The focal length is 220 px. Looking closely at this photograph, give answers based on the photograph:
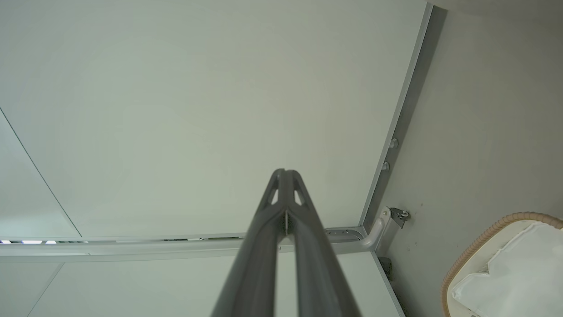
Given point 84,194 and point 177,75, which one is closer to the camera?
point 177,75

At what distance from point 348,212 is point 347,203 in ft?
0.177

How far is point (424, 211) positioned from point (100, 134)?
3.276 feet

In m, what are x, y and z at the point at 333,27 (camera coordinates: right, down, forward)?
(0.130, -0.331, 0.558)

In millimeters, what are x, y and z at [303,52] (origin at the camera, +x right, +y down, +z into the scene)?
(57, -280, 586)

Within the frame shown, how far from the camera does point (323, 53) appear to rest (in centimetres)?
59.1

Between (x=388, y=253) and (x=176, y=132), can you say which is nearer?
(x=176, y=132)

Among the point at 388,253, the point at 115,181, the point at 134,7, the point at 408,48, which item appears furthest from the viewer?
the point at 388,253

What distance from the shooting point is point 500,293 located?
1.246ft

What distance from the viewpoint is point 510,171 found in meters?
0.435

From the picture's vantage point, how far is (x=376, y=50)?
0.595 metres

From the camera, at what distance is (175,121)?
647 mm

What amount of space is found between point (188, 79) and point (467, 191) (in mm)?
761

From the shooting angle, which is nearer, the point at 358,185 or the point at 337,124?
the point at 337,124

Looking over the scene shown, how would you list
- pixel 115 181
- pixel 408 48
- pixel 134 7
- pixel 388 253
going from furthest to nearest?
pixel 388 253
pixel 115 181
pixel 408 48
pixel 134 7

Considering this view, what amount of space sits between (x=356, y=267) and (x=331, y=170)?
13.98 inches

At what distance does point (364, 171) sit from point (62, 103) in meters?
0.949

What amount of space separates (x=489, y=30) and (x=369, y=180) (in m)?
0.533

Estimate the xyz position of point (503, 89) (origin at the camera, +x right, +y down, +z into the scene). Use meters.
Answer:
(0.455, -0.141, 0.445)

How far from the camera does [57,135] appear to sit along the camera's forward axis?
62.0cm

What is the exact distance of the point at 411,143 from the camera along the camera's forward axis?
0.740m

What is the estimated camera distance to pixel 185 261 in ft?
2.577

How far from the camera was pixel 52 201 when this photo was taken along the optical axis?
2.345 feet
